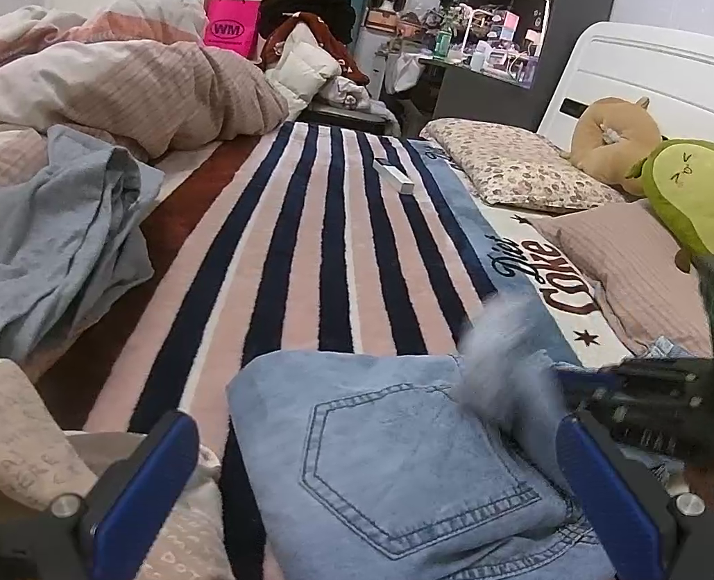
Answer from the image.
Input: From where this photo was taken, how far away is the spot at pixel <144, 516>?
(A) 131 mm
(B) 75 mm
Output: (B)
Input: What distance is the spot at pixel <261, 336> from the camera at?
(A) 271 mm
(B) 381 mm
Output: (B)
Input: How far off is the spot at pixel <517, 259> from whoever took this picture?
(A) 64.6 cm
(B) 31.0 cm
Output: (A)
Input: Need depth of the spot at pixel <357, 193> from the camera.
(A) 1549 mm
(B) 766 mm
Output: (B)
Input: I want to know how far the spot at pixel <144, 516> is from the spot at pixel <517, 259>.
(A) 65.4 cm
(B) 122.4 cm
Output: (A)
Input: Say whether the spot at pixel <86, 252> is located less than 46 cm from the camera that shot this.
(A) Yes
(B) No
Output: (A)
